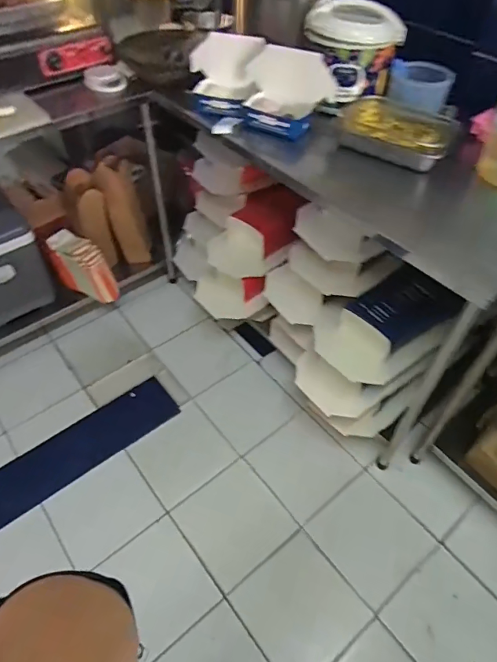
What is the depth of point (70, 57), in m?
1.40
